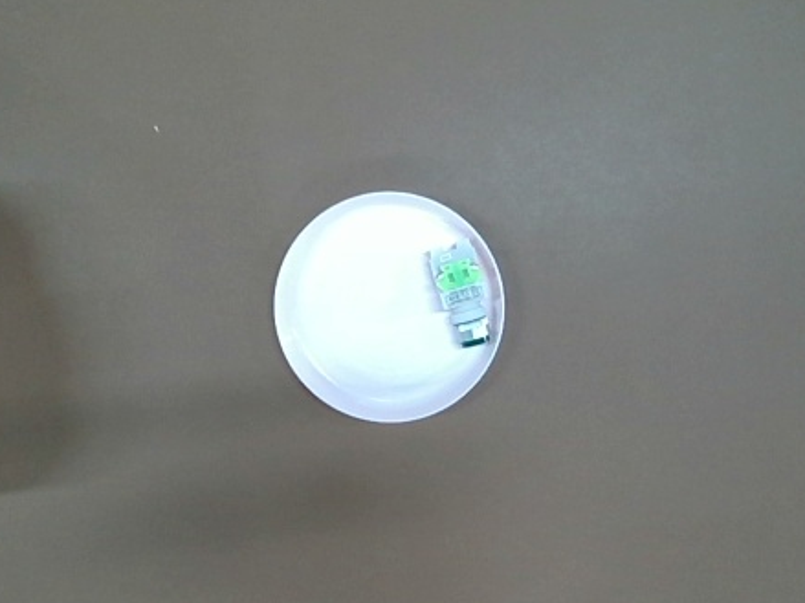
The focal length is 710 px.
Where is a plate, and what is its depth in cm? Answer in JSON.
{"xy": [351, 328], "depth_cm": 58.4}
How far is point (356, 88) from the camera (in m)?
0.558
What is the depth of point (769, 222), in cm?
56.7
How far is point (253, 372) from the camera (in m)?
0.595
